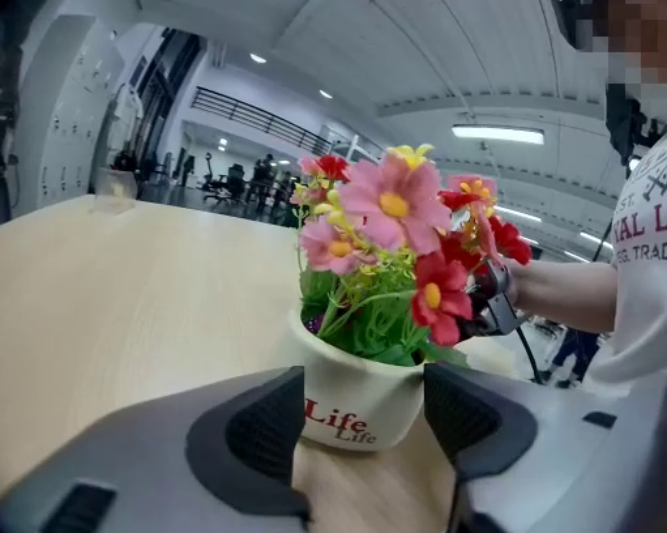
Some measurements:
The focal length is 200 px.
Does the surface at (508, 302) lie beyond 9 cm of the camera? yes
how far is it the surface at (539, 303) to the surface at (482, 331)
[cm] 9.4
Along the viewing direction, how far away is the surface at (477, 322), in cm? 18.1
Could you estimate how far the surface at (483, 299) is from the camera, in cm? 17.6
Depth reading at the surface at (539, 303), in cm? 16.6
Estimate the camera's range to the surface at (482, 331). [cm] 18.3
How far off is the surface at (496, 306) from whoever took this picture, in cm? 16.8
